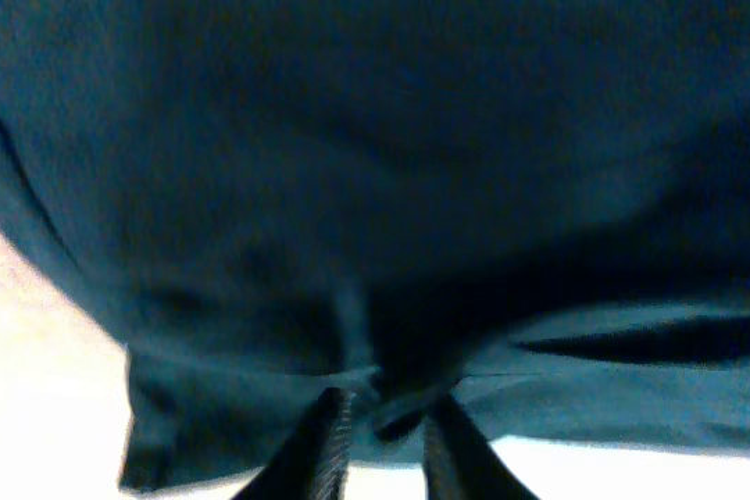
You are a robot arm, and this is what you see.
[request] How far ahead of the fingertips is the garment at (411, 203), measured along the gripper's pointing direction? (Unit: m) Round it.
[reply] 0.02 meters
